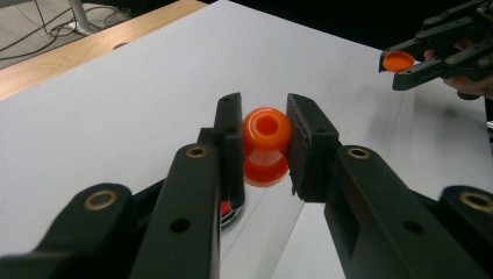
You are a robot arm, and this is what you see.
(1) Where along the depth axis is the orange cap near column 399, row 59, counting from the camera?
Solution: 25.1 cm
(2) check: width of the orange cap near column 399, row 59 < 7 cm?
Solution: yep
